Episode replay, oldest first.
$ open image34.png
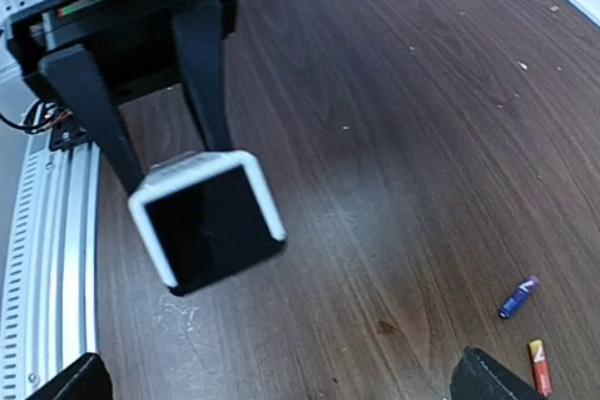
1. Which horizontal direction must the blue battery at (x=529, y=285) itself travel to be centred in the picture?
left
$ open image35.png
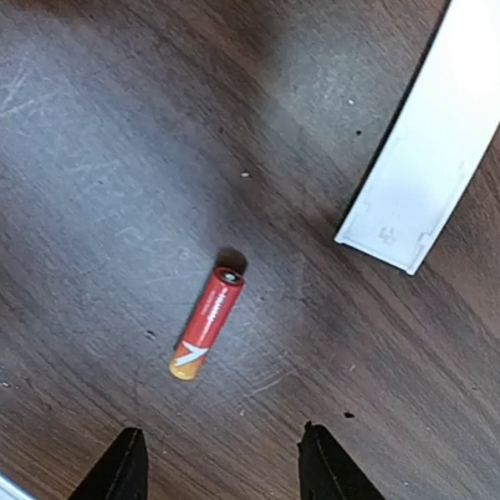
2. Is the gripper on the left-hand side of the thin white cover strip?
Yes
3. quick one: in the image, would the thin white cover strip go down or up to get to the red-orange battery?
down
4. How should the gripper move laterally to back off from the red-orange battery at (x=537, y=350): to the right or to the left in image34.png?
left
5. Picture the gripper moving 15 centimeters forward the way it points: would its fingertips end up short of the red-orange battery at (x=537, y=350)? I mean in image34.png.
No
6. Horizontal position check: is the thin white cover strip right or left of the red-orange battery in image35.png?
right
